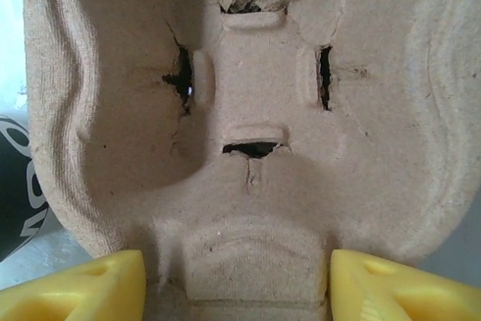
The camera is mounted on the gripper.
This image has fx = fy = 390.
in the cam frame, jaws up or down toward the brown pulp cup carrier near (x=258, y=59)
Up.
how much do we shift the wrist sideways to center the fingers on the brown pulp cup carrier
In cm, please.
0.7 centimetres to the right.
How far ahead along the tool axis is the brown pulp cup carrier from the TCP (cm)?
5.3 centimetres.
